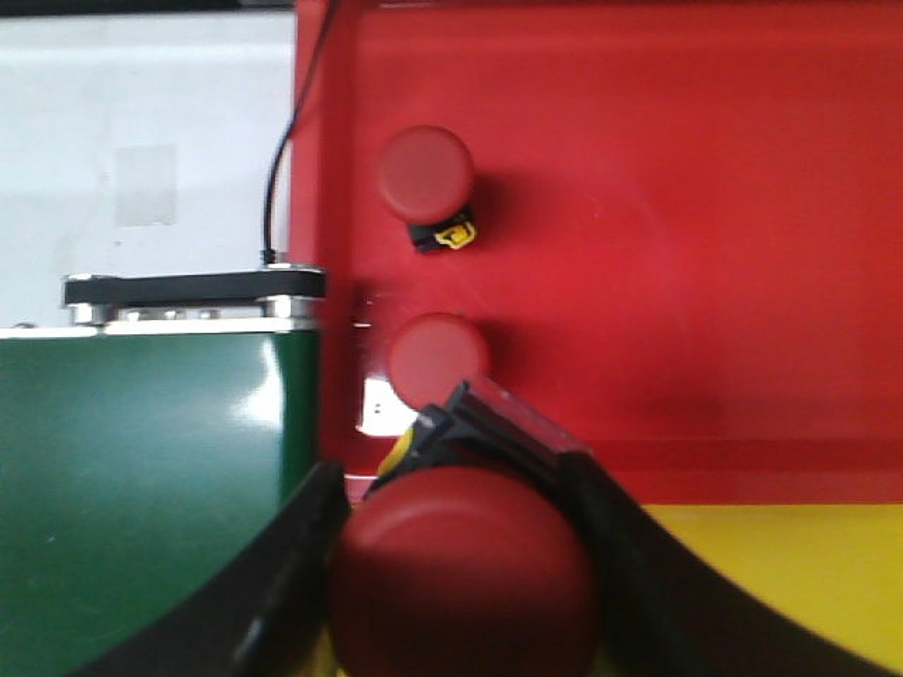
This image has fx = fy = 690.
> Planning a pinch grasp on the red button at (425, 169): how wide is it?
37 millimetres
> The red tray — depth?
325 millimetres
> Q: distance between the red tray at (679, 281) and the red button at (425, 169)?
136 millimetres
